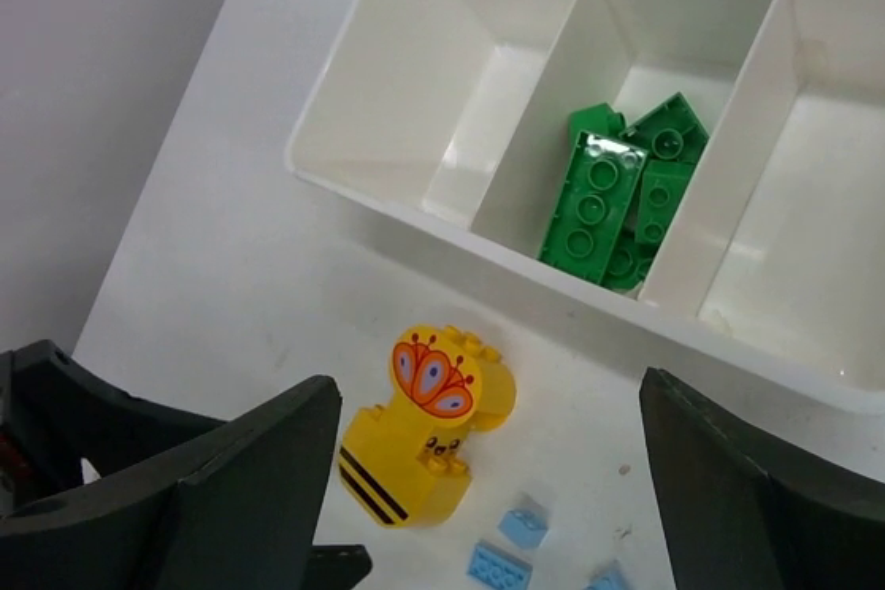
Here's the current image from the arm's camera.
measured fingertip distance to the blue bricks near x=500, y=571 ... 179 mm
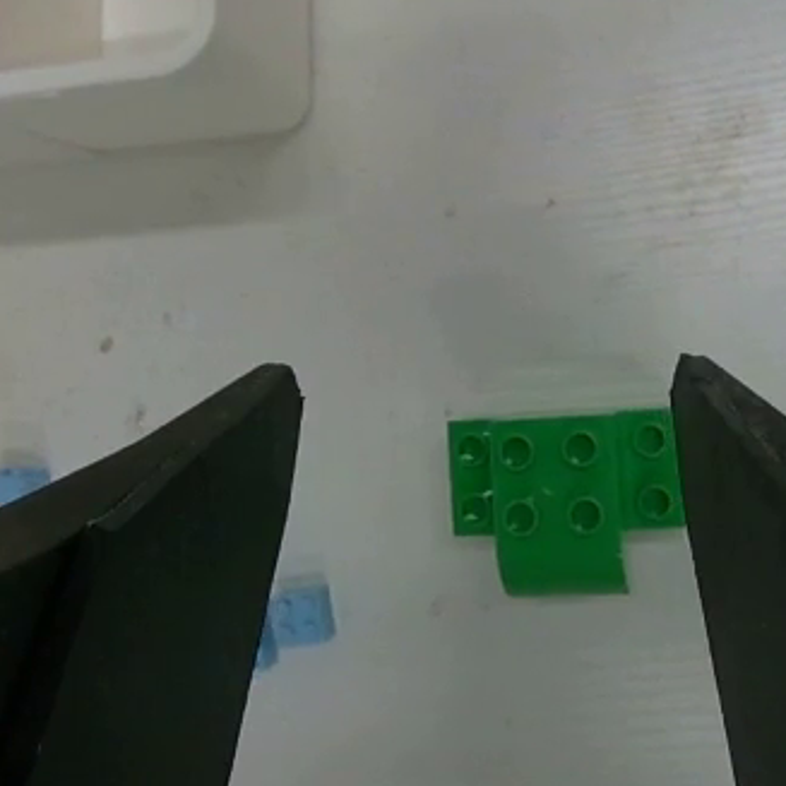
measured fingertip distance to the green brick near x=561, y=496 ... 95 mm
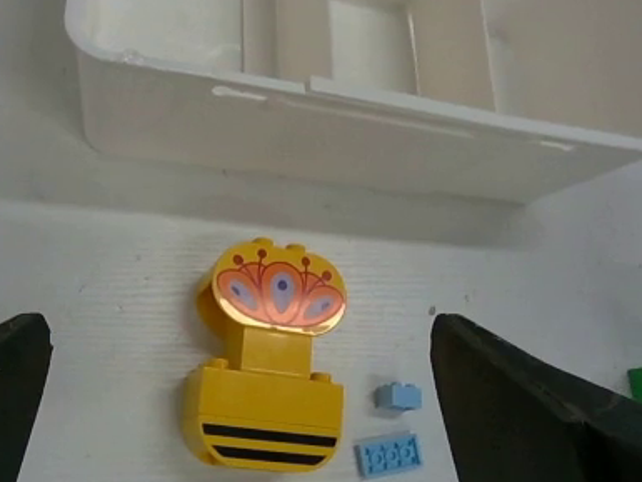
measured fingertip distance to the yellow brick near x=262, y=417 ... 127 mm
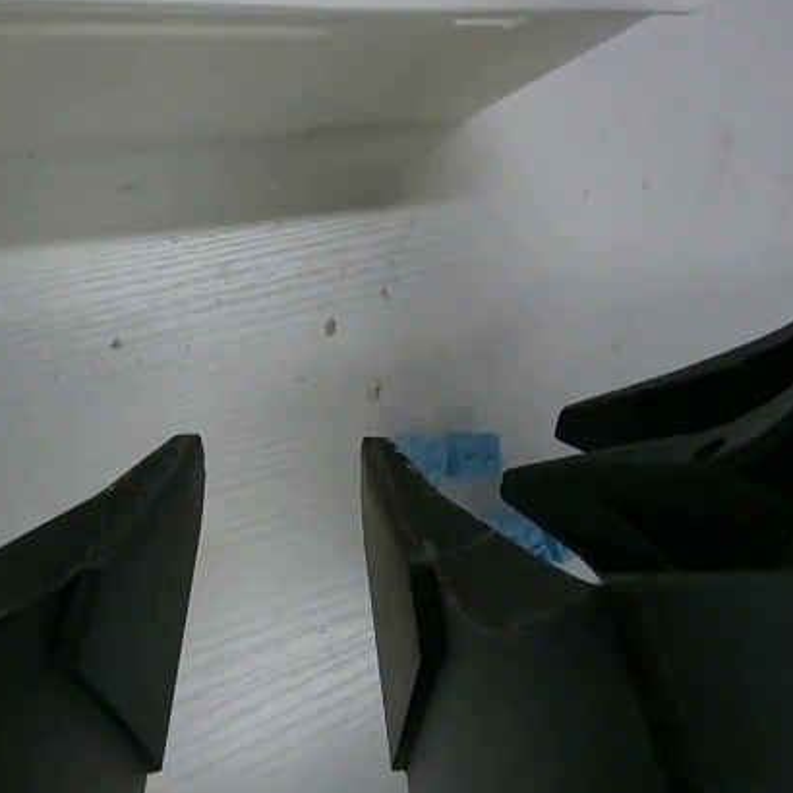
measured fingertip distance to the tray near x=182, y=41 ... 93 mm
